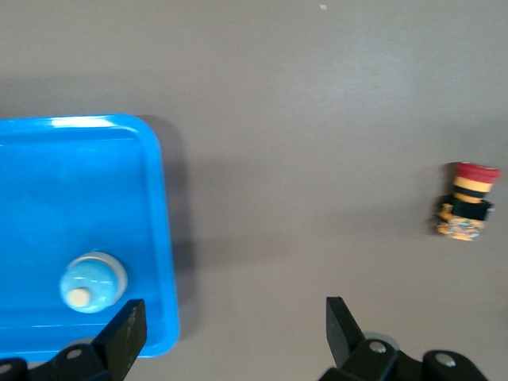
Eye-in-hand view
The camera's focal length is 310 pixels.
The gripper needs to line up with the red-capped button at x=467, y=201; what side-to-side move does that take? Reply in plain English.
Best guess: 22.6 cm to the right.
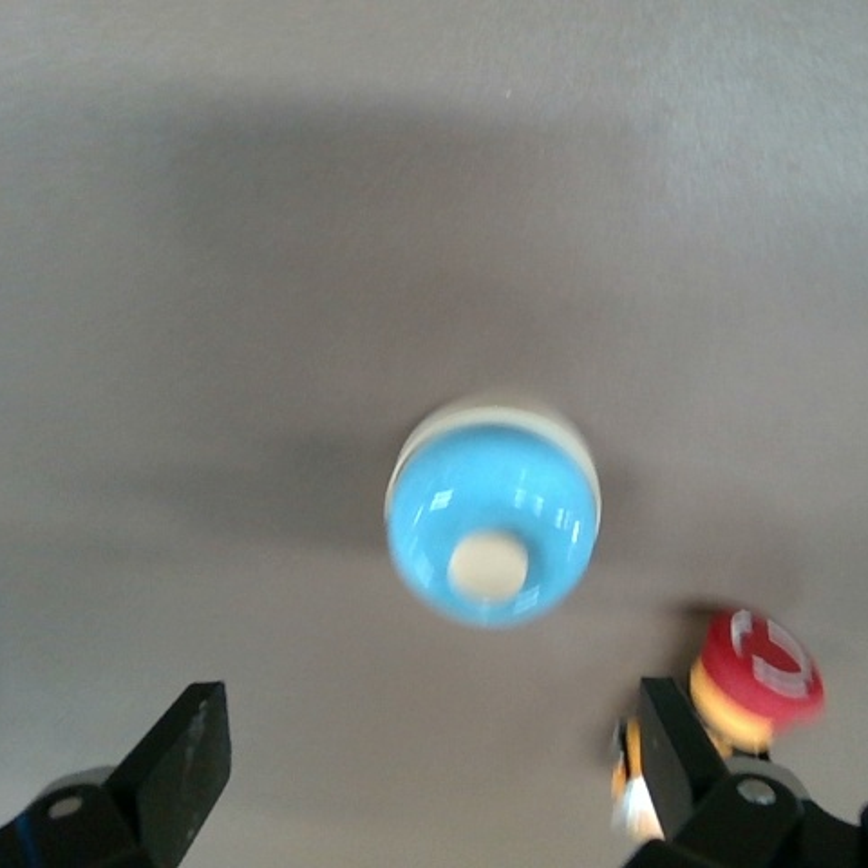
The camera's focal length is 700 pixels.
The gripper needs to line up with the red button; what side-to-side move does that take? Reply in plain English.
Best guess: 9.4 cm to the right.
